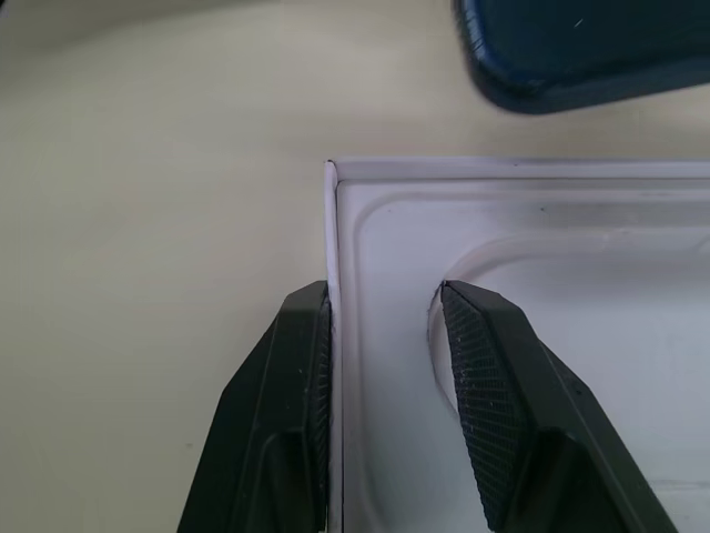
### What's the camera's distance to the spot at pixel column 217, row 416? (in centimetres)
About 6.2 cm from the camera.

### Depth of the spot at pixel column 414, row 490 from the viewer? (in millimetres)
Approximately 87 mm.

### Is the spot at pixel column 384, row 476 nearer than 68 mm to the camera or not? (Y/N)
N

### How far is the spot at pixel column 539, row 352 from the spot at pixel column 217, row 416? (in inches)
It comes to 1.9 in.

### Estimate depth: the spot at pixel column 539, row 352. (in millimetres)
About 67 mm.

